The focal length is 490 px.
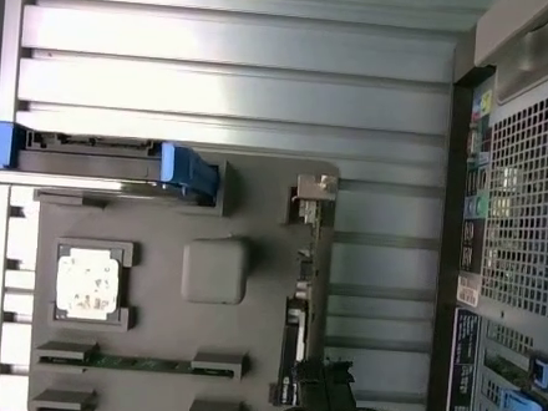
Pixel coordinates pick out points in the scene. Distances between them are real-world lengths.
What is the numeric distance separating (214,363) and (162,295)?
0.211 ft

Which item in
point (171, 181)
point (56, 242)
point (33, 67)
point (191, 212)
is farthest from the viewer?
point (33, 67)

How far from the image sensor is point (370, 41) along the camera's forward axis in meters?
0.37

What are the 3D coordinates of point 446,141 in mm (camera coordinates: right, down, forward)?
(127, -47, 357)

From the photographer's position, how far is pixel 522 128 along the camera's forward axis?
0.898 feet

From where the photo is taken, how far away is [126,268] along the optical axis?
1.181ft

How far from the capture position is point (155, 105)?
0.38 metres

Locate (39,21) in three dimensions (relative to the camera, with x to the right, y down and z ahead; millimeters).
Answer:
(-175, -137, 379)

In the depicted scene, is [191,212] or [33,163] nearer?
[33,163]

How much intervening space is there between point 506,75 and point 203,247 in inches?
8.84

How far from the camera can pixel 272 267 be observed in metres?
0.36

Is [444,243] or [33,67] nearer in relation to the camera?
[444,243]

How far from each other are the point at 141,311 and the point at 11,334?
0.10m

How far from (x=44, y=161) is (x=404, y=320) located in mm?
268

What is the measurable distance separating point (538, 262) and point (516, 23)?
0.13 m

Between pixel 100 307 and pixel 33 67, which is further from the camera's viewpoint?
pixel 33 67

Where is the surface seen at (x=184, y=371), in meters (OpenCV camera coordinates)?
(-0.061, 0.115, 0.335)

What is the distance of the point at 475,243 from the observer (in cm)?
32.3

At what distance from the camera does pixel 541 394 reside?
22.5 centimetres

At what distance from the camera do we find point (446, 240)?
349 mm

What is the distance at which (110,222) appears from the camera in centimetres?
36.5

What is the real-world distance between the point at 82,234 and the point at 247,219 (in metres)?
0.12

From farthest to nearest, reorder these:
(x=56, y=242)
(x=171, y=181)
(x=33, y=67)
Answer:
(x=33, y=67)
(x=56, y=242)
(x=171, y=181)
